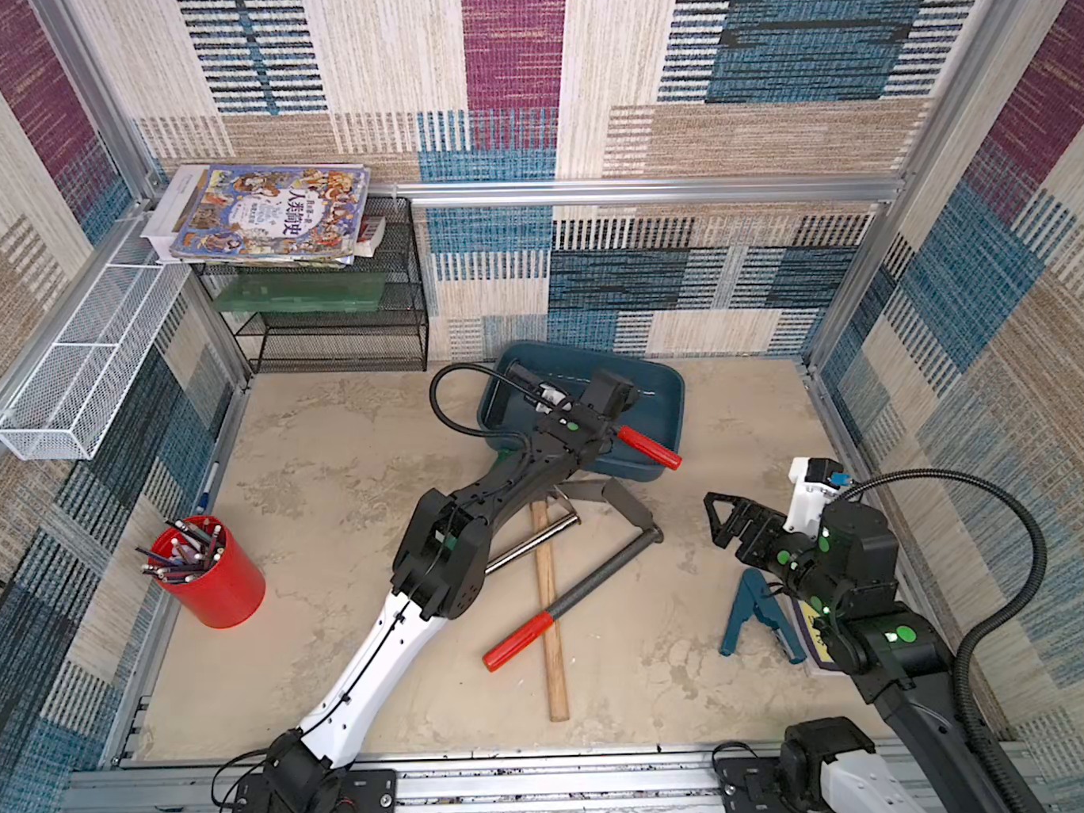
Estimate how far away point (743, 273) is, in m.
1.121
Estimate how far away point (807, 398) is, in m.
1.185
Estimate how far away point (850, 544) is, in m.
0.566
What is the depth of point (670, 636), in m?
0.886
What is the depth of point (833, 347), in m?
1.217
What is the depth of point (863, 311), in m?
1.115
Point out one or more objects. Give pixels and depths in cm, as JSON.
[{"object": "green board on shelf", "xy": [249, 291], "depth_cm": 101.2}, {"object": "black wire shelf rack", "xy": [383, 340], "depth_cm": 121.6}]
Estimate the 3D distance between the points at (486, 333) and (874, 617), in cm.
84.0
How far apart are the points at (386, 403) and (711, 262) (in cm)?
66.6
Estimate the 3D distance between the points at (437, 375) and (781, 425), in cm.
67.7
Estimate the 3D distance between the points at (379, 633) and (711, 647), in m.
0.494
